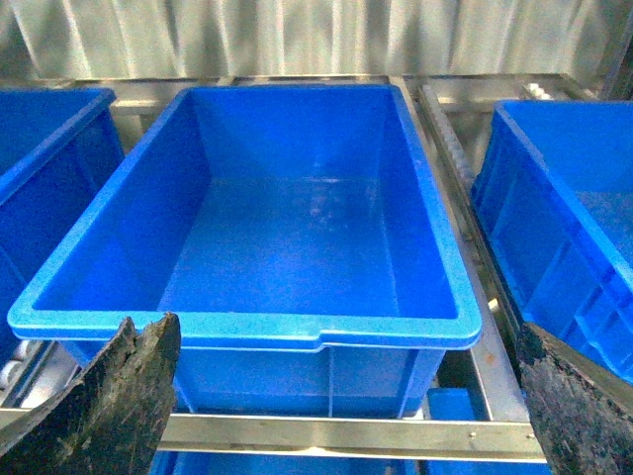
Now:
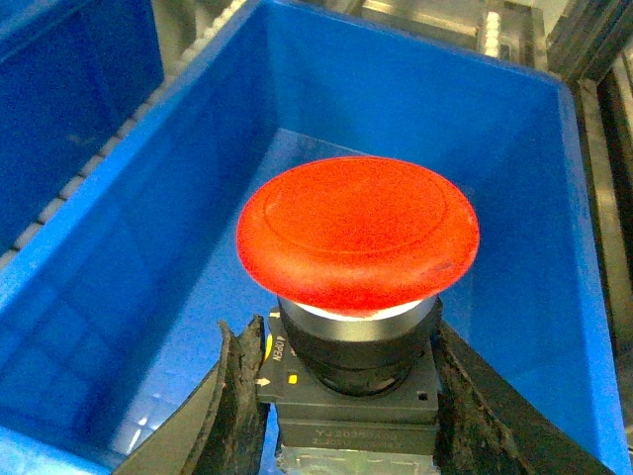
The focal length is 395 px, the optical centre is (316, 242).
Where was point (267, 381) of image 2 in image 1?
moved
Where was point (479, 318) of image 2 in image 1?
[397, 272]
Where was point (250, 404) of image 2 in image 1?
on the gripper
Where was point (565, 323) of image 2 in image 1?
[423, 232]
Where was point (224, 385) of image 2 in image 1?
on the gripper
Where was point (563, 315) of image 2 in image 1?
[422, 229]
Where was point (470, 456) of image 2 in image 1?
on the gripper
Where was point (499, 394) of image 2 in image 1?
on the gripper
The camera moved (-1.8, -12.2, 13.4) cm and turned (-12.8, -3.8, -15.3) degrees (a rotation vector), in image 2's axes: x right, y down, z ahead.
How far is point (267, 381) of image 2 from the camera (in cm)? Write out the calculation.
Same point in image 1: it moved, so can't triangulate
Estimated depth ≈ 7.7 cm
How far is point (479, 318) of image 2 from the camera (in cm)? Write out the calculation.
Same point in image 1: (397, 272)
Lens distortion: small
With the camera's turn undone = (397, 272) rotated by (12.8, 3.8, 15.3) degrees = (425, 208)
Disparity in y = 208 - 318 = -110 px
Pixels from centre = 208 - 242 = -34 px
Depth = (focal length × move down - pixels from centre × move ahead) / disparity = (395 × (-12.2) - (-34) × 13.4) / (-110) = (-4819 - (-455.6)) / (-110) = -4363.4 / (-110) = 39.7 cm
